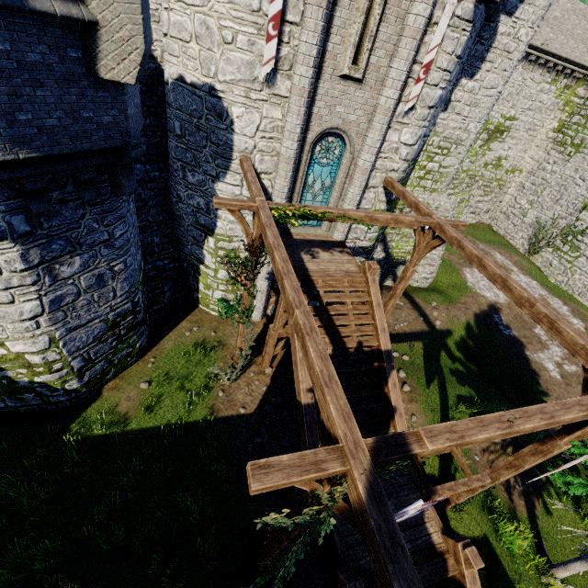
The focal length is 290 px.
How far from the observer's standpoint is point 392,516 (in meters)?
2.85

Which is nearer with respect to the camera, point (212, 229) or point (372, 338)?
point (372, 338)

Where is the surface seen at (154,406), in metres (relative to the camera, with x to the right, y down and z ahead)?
(-5.13, 4.15, 10.84)

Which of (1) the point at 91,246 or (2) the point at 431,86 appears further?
(2) the point at 431,86

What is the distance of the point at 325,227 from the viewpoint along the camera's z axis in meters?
12.7

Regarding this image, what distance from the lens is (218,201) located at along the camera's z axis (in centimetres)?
710

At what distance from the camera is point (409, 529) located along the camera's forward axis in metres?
7.53

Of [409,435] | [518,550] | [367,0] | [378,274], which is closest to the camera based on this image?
[409,435]

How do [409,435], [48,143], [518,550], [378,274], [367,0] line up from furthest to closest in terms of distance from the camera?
[378,274]
[518,550]
[367,0]
[48,143]
[409,435]

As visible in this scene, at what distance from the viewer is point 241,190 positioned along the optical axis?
10711mm

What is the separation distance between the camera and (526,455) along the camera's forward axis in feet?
22.5

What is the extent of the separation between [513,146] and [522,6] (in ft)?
57.2

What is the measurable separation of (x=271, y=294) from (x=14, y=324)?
361 inches

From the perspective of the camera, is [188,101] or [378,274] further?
[378,274]

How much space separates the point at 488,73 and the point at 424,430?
16.9 m

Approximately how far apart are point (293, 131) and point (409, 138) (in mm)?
4697

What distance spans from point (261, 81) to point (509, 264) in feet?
81.6

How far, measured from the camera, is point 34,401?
31.4 ft

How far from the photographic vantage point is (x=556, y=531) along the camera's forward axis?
9.96m

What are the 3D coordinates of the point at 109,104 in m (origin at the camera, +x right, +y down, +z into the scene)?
(-3.87, -3.99, 6.18)

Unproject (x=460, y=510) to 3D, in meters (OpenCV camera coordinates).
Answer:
(4.98, 6.46, 8.78)

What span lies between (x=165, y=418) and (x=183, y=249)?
7.12 metres

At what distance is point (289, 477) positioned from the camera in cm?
295
